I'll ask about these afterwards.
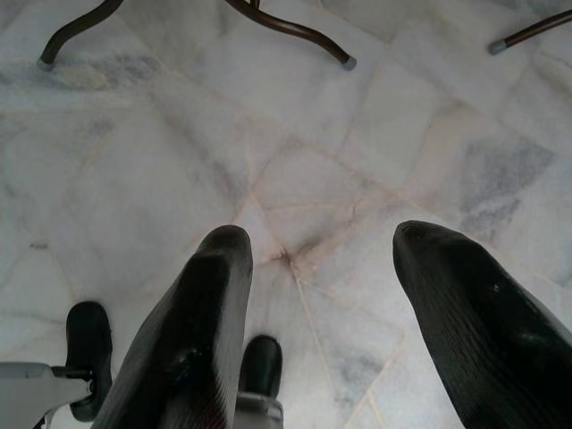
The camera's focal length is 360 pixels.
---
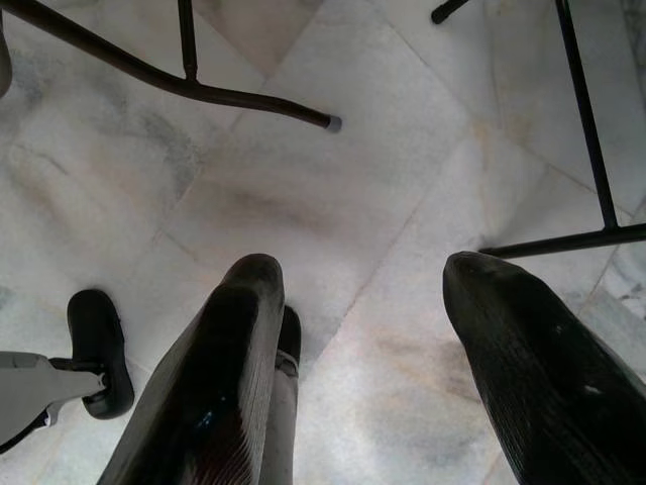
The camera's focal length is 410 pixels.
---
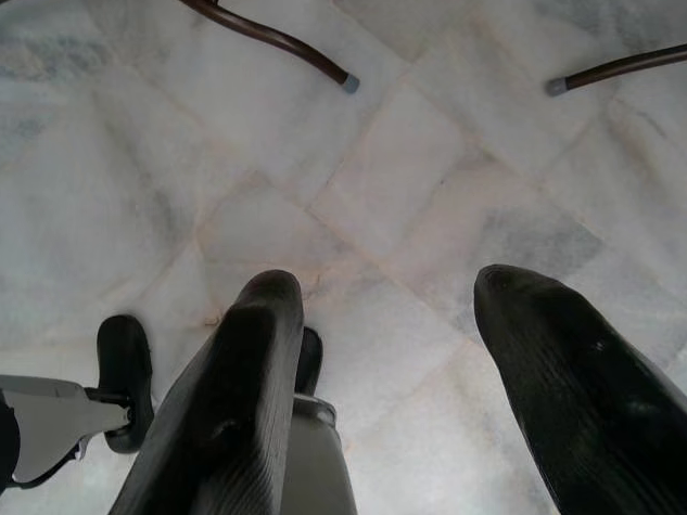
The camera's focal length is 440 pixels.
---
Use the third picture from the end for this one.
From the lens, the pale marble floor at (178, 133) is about 71 cm away.
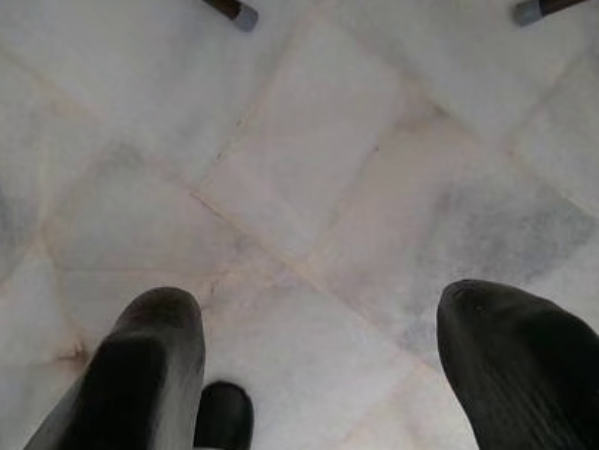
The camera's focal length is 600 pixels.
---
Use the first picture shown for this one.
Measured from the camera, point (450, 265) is 7 cm away.
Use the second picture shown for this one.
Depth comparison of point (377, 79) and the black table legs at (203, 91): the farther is point (377, 79).
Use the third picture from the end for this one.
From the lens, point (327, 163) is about 66 cm away.
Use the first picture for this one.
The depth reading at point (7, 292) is 65 cm.
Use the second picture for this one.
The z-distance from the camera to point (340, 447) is 63 cm.
